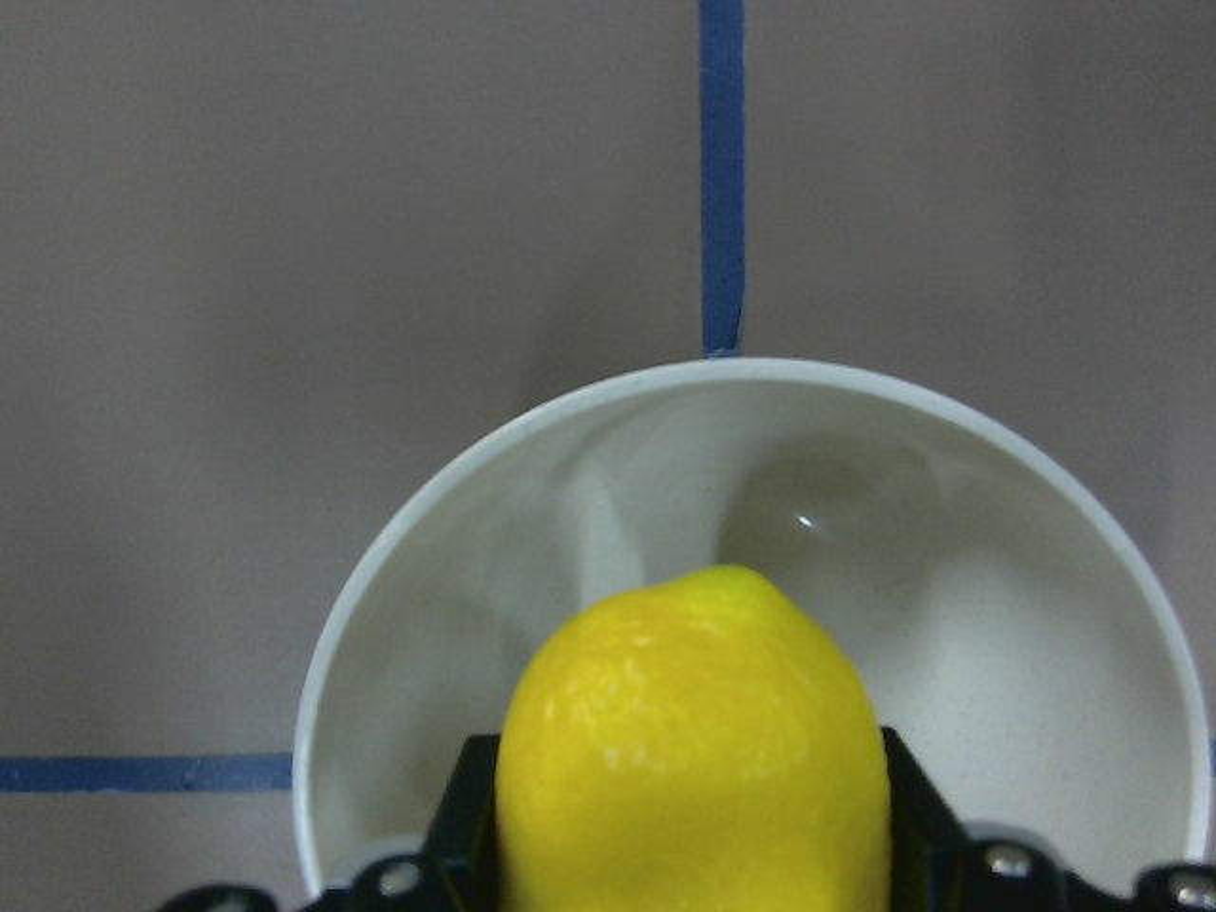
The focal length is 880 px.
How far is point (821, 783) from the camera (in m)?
0.14
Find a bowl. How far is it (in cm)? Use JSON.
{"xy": [584, 493], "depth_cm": 20.7}
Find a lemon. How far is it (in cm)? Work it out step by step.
Position in the image: (694, 760)
Edges: (502, 739), (880, 739)
Apparent size = 880 - 502 = 378 px
Actual size ~ 6.3 cm
Distance = focal length * actual size / apparent size = 880 * 6.3 / 378 = 14.7 cm
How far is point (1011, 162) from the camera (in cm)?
19.6
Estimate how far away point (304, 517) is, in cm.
21.7
